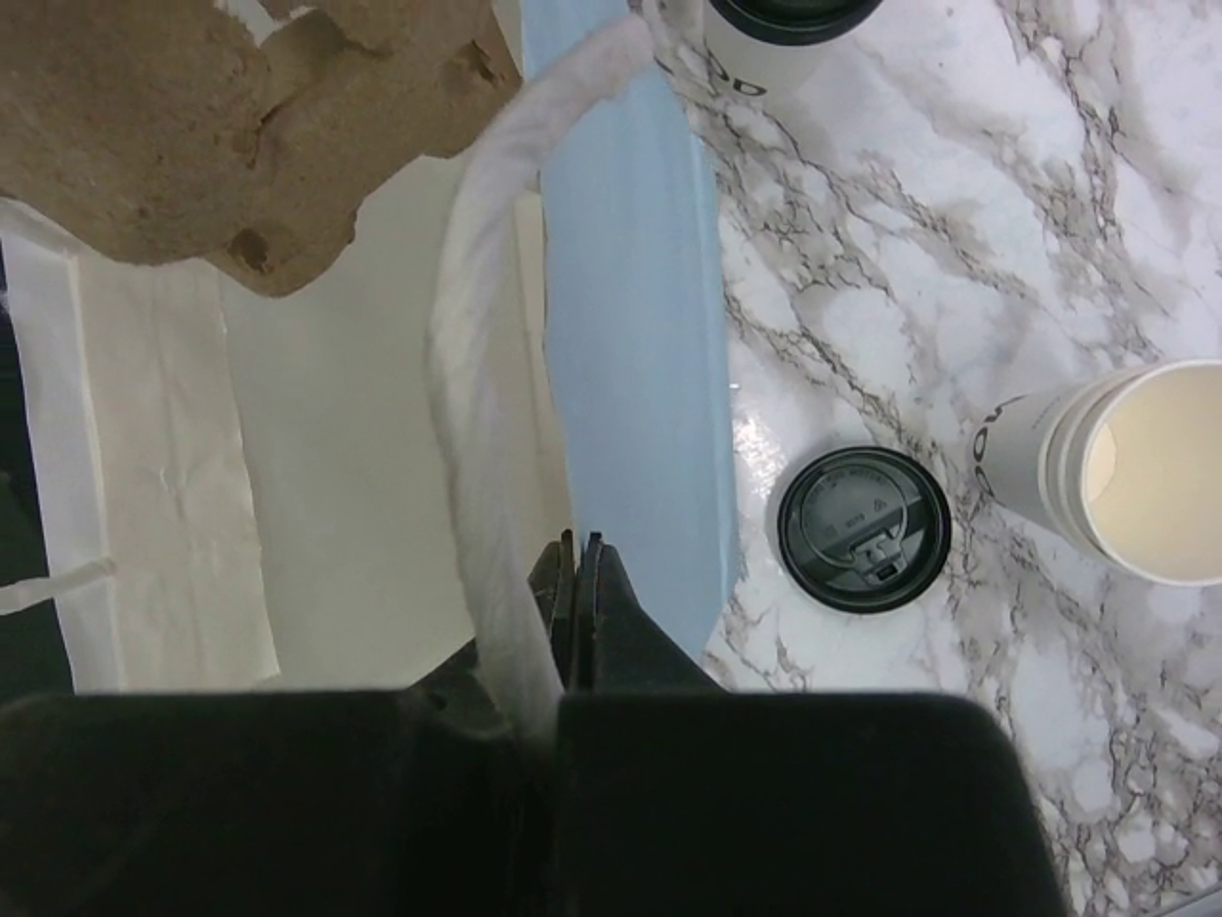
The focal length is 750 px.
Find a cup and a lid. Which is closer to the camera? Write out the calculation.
Cup: pixel (1110, 459), depth ≈ 34.2 cm
Lid: pixel (863, 520), depth ≈ 42.4 cm
Comparison: 34.2 < 42.4
Closer: cup
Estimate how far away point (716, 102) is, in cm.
41.9
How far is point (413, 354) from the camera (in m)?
0.255
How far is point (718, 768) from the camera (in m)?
0.032
